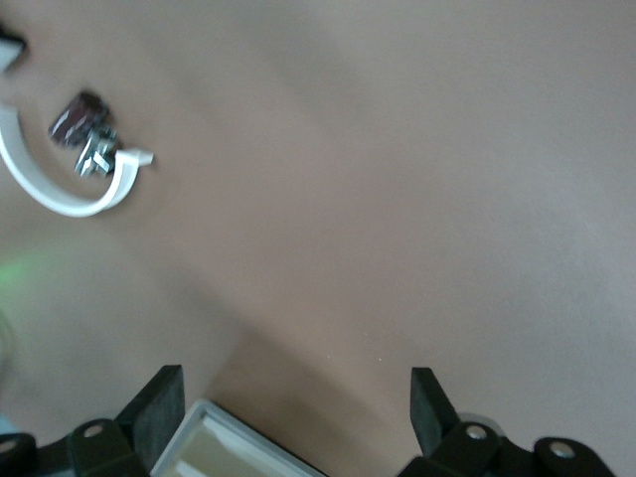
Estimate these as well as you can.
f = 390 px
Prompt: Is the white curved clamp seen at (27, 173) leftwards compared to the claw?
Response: Yes.

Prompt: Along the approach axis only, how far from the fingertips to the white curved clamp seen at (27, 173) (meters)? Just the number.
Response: 0.277

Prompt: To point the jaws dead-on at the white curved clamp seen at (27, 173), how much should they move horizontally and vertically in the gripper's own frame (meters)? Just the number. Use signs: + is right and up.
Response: [-0.322, 0.117]

